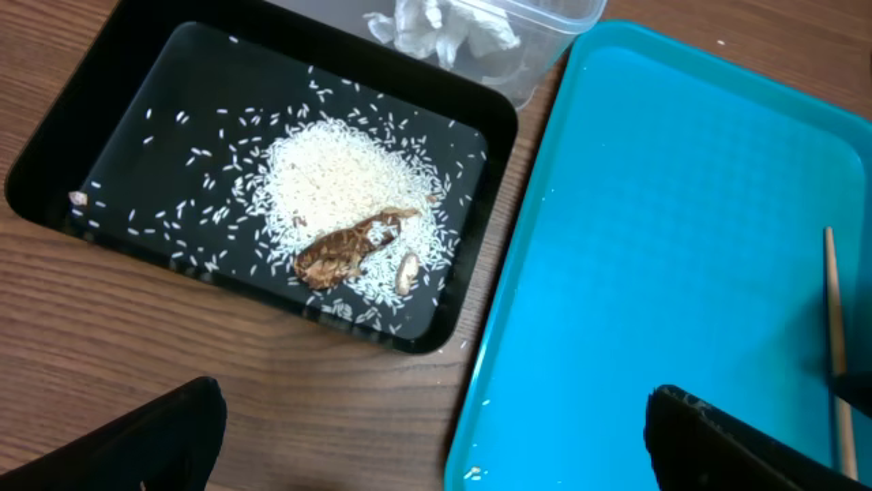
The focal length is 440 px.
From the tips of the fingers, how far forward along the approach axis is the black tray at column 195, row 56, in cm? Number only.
27.2
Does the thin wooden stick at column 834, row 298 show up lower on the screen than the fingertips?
nope
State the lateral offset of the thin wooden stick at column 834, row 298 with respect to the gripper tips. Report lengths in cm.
right 31.9
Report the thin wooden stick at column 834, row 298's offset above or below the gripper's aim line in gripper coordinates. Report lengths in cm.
down 12.0
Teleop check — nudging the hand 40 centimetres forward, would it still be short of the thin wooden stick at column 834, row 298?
nope
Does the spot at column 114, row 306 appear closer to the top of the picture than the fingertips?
yep
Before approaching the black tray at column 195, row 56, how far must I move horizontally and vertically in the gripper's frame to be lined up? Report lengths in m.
left 0.174 / up 0.056
